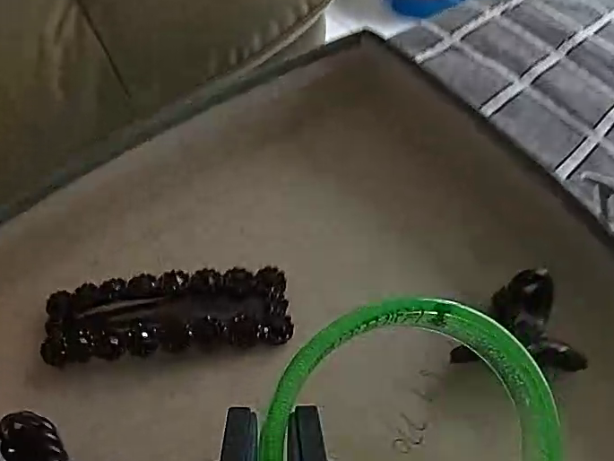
Would the centre of the photo get closer to the black beaded hair clip if the black beaded hair clip were nudged slightly leftward?
(A) no
(B) yes
A

Would lifting the black beaded hair clip straight up in the picture leave it on the right side of the image?
(A) no
(B) yes
A

